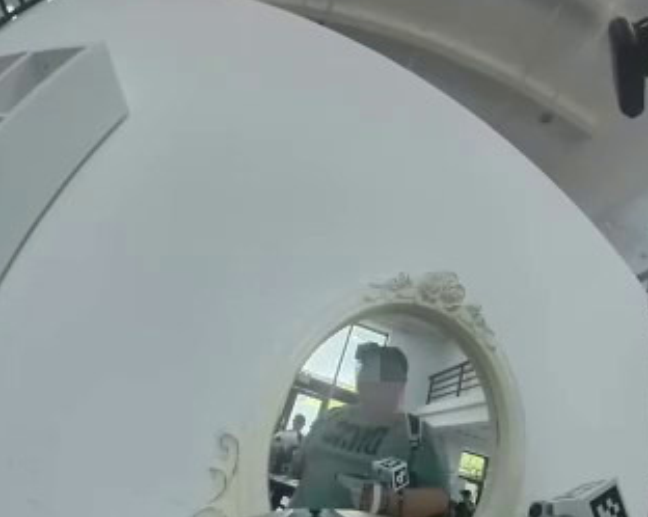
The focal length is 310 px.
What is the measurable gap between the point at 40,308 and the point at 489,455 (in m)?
0.981

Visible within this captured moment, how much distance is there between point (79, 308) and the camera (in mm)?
546

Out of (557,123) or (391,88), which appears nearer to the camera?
(391,88)

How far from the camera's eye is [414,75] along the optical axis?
1.141 metres

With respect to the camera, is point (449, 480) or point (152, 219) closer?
point (449, 480)

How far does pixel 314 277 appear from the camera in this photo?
0.628 metres

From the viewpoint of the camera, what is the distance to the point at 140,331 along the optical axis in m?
0.533

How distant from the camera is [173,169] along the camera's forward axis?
0.757 m

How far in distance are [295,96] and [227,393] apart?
86.7cm

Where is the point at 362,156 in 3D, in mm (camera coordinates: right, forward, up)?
(98, 840, 267)

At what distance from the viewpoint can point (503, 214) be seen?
0.811 m

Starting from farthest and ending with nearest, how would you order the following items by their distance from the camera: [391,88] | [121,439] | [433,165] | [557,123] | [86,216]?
[557,123]
[391,88]
[433,165]
[86,216]
[121,439]

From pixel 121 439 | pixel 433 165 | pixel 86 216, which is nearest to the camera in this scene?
pixel 121 439

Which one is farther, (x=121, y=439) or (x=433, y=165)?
(x=433, y=165)

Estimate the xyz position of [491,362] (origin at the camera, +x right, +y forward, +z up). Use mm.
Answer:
(330, 544, -187)

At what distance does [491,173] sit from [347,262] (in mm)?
572

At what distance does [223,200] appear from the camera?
28.12 inches

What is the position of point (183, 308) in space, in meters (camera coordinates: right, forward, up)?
(-0.267, 0.566, -0.085)

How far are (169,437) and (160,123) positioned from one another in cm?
82.8

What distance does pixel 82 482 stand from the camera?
0.369m

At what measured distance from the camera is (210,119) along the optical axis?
870 mm

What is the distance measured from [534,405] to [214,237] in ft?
2.504

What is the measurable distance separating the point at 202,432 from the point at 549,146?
4.373 meters
